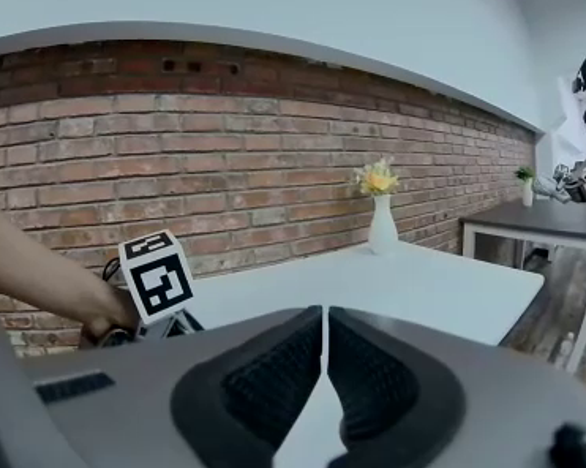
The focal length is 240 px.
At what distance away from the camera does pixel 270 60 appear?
67.2cm

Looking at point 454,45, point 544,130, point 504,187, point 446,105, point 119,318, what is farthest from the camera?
point 544,130

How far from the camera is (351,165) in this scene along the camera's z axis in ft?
2.833

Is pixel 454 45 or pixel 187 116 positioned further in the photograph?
pixel 454 45

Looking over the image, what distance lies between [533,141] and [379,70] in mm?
2580

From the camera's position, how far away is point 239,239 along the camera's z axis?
2.471 feet

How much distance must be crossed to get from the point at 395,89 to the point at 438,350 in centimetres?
114.0

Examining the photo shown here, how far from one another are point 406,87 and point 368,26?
39.3 centimetres

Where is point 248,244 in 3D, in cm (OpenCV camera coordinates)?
(-14.0, 3.4, 76.8)

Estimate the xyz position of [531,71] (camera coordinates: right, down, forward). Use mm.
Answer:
(2430, -1572, 1375)

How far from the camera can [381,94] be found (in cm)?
85.9

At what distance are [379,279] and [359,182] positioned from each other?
1.236ft

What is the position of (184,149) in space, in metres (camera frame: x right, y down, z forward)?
(-0.320, -0.233, 0.641)

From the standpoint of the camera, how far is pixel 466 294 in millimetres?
465

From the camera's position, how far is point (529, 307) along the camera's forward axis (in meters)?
0.388

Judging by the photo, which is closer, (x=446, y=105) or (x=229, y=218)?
(x=229, y=218)

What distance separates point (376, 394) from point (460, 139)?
154.1cm

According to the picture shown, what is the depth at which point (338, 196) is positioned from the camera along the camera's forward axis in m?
0.864

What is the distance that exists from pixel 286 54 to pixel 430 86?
70.6 centimetres

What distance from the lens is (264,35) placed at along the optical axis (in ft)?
1.745

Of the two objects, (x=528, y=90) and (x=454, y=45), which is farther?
(x=528, y=90)

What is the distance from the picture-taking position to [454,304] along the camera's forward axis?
1.454ft

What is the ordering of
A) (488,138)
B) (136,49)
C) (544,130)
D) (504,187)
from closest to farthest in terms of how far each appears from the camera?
1. (136,49)
2. (488,138)
3. (504,187)
4. (544,130)
